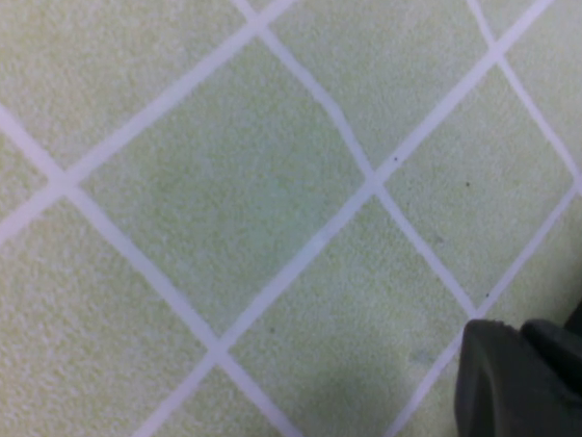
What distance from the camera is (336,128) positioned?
0.409 feet

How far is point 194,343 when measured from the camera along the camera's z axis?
4.24 inches

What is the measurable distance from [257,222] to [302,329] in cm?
2.2

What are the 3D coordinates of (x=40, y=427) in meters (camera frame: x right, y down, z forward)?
(-0.038, 0.032, 0.095)

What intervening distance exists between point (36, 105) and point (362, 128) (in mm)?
61

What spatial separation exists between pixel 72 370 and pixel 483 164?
0.317ft

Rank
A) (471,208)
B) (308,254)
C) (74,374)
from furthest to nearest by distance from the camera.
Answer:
(471,208) → (308,254) → (74,374)

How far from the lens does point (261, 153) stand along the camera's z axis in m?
0.12

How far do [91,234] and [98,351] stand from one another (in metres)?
0.02

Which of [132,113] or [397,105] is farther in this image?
[397,105]

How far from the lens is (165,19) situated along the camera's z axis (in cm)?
11.0

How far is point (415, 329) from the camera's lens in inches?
5.13

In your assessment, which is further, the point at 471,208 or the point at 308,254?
the point at 471,208

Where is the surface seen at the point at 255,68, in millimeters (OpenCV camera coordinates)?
(-7, -28, 117)

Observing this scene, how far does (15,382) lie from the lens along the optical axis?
0.308ft

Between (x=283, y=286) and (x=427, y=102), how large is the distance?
0.05 m

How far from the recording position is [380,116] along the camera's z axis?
13.0 centimetres

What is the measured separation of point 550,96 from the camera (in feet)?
0.51

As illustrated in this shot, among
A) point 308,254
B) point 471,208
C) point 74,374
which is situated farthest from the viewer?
point 471,208

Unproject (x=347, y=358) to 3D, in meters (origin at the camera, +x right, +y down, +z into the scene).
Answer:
(0.011, 0.027, 0.122)

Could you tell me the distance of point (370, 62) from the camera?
130 millimetres

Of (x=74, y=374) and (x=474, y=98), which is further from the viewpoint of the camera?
(x=474, y=98)

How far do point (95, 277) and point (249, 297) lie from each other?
0.03 meters
